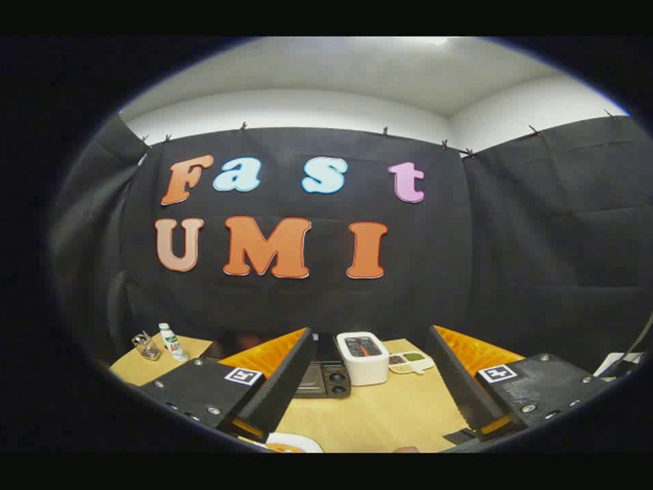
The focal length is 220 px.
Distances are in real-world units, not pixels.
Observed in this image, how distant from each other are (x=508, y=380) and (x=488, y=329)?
1.117 m

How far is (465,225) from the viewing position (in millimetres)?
980

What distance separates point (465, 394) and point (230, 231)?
3.247ft

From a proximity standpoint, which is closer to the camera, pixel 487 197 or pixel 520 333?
pixel 520 333

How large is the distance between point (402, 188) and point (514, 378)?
3.393 ft

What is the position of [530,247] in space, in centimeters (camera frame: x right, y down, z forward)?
(86.4, 0.0, 65.8)

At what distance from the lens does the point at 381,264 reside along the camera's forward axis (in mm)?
922

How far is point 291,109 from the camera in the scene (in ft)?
4.634

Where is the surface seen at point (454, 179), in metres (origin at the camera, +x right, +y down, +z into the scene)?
(0.664, -0.420, 1.005)

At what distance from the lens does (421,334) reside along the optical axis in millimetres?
891

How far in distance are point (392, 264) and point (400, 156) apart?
0.617 metres

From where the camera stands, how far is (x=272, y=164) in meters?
0.951

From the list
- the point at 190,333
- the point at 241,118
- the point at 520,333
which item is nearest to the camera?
the point at 520,333

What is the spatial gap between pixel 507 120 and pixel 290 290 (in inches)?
72.34

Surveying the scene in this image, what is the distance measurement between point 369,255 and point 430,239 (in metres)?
0.307

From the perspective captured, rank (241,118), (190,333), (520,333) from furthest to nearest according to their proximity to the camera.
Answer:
(241,118) > (190,333) > (520,333)

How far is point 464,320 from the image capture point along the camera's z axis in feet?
2.975

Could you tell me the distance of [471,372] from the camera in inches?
2.72

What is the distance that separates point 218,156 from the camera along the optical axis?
0.946 meters

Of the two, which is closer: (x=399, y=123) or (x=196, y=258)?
(x=196, y=258)

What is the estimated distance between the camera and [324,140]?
0.978 m

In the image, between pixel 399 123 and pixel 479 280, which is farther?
pixel 399 123

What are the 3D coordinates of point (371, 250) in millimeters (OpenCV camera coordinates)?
(187, 24, 925)
